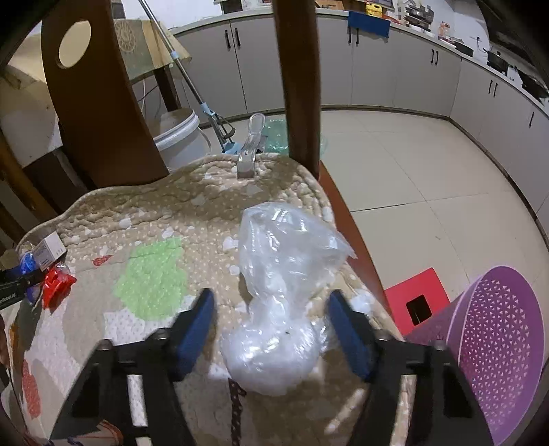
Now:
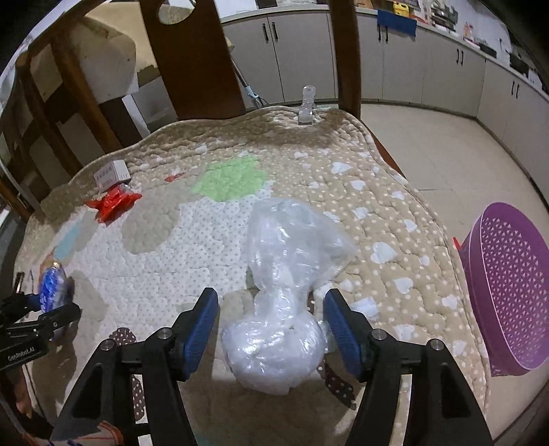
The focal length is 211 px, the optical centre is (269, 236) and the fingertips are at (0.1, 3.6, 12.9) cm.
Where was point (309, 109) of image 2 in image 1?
[252, 154]
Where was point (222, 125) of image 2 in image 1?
[143, 192]
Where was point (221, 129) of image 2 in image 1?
[142, 198]
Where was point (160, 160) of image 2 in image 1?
[88, 233]
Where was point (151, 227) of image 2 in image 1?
[84, 334]
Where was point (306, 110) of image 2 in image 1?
[248, 156]
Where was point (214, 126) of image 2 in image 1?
[134, 194]
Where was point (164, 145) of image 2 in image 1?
[89, 216]
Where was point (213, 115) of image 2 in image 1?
[132, 179]
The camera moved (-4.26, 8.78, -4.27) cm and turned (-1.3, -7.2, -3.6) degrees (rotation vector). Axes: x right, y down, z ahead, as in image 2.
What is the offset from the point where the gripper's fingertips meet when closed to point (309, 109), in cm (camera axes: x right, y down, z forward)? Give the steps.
In image 1: (252, 154)
Lens distortion: too large to triangulate
Depth: about 25.8 cm
Right of the camera: about 5.7 cm
Down from the camera: about -18.0 cm
Offset = (right, down, depth) - fingertips = (5.7, -18.0, 25.8) - (0.1, 3.6, 12.9) = (5.6, -21.6, 12.9) cm
Between the fingers? no
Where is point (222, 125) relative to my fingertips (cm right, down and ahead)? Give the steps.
In image 1: (143, 192)
Lens distortion: too large to triangulate
Depth: about 24.5 cm
Right of the camera: about -6.2 cm
Down from the camera: about -14.6 cm
Offset = (right, down, depth) - fingertips = (-6.2, -14.6, 24.5) - (0.1, 3.6, 12.9) = (-6.3, -18.2, 11.6) cm
Between the fingers? no
